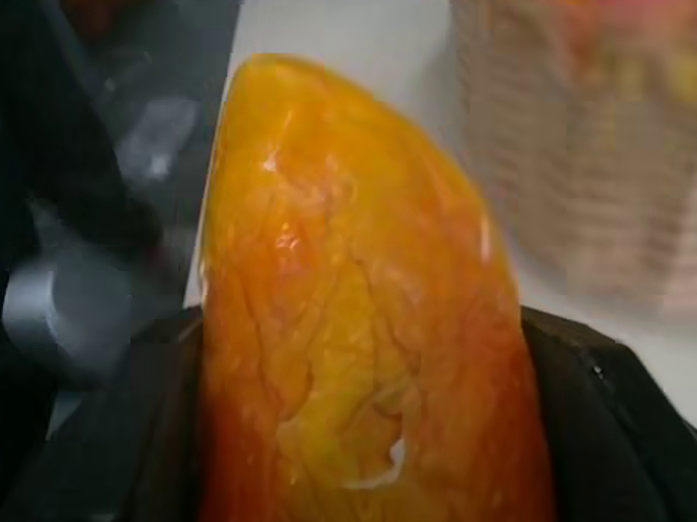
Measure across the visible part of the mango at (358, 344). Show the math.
True size ≈ 4.1 cm
Opposite edges: (205, 344), (525, 344)
Size in pixels = 525 − 205 = 320 px
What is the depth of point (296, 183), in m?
0.078
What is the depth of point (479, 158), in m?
0.230
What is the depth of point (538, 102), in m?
0.175
